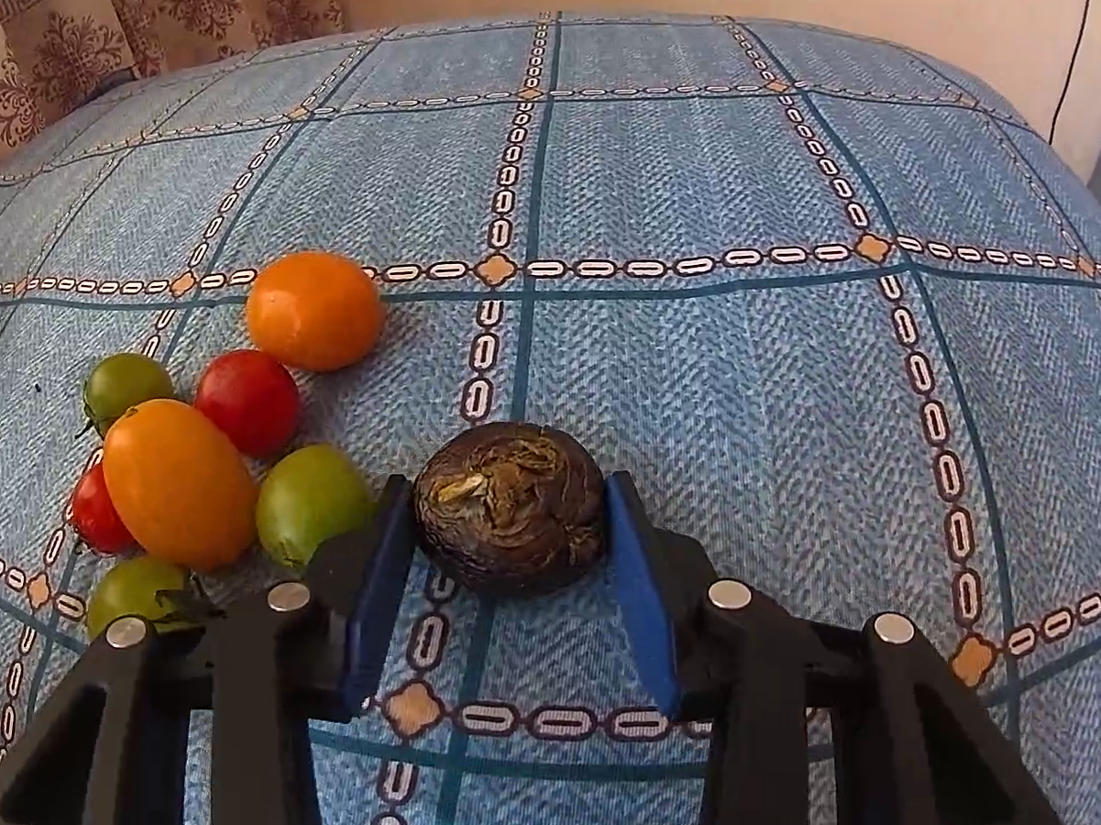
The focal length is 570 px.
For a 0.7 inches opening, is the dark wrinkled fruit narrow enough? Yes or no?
No.

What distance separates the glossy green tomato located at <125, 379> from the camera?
The distance from the camera to the glossy green tomato located at <125, 379> is 5.5 inches.

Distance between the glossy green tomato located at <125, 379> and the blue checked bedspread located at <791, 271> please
The Euclidean distance from the glossy green tomato located at <125, 379> to the blue checked bedspread located at <791, 271> measures 8.1 inches.

